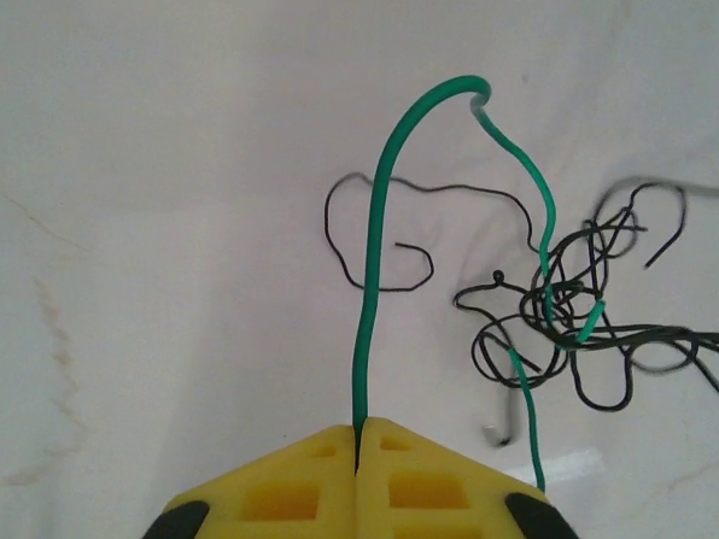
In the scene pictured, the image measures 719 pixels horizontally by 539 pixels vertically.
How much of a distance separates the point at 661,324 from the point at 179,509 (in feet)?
0.973

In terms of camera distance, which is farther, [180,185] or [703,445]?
[703,445]

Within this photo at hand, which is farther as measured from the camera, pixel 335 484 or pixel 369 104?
pixel 369 104

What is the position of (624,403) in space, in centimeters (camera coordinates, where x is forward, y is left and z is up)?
(27.1, -15.1, -7.6)

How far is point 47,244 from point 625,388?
0.321 m

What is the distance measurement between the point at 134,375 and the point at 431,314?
6.12 inches

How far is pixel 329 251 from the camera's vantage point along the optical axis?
0.834 feet

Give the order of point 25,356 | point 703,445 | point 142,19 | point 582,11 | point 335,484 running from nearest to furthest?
point 335,484, point 25,356, point 142,19, point 703,445, point 582,11

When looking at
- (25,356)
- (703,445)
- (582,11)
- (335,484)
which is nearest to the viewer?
(335,484)

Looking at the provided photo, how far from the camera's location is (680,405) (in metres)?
0.276

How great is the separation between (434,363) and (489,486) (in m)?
0.192

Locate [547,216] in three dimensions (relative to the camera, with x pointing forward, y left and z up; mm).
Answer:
(276, -109, 31)

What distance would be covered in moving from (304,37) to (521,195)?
153mm

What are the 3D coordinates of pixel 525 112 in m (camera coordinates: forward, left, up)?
(0.282, -0.098, 0.093)

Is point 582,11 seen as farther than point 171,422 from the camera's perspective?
Yes

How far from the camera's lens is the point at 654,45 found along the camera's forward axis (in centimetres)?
30.2

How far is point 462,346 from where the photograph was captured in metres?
0.260

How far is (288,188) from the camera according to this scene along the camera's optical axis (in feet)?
0.836

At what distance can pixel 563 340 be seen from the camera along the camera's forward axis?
0.257m

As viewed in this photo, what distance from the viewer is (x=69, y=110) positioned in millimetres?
241

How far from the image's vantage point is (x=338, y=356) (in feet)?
0.815

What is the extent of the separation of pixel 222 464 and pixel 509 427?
0.152m

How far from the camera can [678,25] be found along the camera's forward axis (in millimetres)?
307
